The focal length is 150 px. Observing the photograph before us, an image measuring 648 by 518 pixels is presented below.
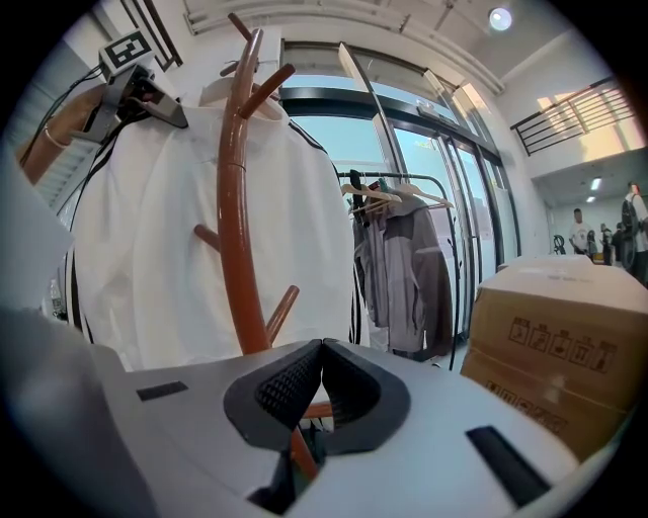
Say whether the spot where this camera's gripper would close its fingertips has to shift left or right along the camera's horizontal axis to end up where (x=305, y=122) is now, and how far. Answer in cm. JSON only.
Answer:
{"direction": "left", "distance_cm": 15.8}

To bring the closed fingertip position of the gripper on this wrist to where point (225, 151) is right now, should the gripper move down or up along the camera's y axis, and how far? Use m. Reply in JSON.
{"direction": "up", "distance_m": 0.185}

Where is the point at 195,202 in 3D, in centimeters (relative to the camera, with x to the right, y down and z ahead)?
(-18.4, -8.6, 17.3)

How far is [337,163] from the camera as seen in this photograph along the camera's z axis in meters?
1.10

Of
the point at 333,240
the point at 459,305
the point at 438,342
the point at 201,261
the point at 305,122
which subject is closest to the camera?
the point at 201,261

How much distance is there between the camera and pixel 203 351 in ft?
0.58

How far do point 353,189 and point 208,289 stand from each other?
683mm

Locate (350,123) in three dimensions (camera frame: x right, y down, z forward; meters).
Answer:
(0.257, -1.314, 1.138)

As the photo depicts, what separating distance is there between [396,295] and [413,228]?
0.33 meters

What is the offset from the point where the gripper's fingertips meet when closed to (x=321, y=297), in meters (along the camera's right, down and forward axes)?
(0.003, 0.008, 0.152)

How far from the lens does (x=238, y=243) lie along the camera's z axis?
0.479 ft

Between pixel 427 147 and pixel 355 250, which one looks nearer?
pixel 355 250

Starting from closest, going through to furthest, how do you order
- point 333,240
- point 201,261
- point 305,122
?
point 201,261, point 333,240, point 305,122

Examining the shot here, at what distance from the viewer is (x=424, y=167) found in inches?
47.49

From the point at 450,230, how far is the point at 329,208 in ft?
2.97

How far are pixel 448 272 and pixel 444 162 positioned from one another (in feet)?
5.20

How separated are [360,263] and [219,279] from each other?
0.75m

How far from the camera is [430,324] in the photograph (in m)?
0.54

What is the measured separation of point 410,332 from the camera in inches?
25.54

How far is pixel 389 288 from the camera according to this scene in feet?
2.37

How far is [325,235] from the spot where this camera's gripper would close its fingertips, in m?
0.19

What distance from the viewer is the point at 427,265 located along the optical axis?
53.3cm

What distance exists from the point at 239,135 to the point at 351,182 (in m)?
0.66

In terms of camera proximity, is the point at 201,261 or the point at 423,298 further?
the point at 423,298

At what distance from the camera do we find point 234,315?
0.480 feet

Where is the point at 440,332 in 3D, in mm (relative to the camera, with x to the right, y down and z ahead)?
(497, 297, 519)
